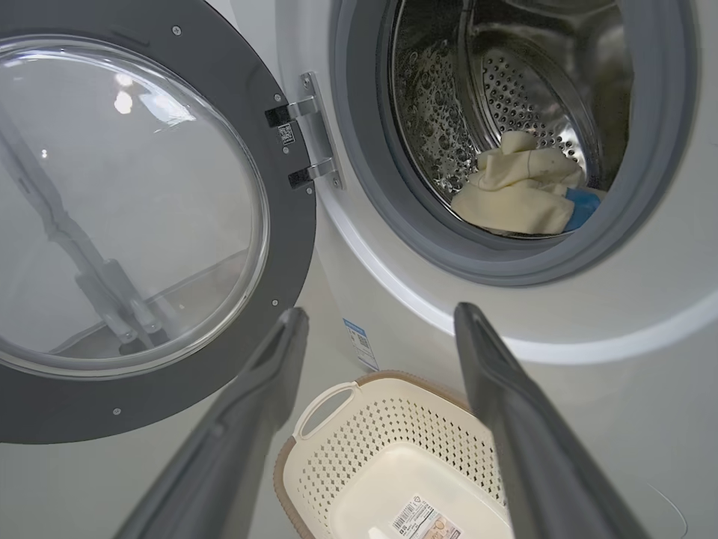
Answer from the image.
Is point (x=245, y=445) in front of the steel drum at (x=502, y=90), as seen from the camera? Return a boolean.
True
For my depth test, please say which of the grey gasket at (x=384, y=194) and the blue label at (x=357, y=340) is the farther object.
The blue label
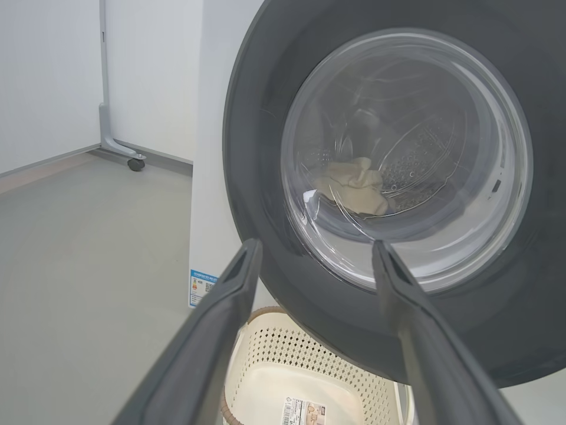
Is the wheeled stand leg at (x=135, y=162) in front of point (x=374, y=212), as seen from the camera? Return a boolean.
False
For my depth test, please say which of point (x=5, y=319) and point (x=232, y=79) is the farther object.
Point (x=5, y=319)
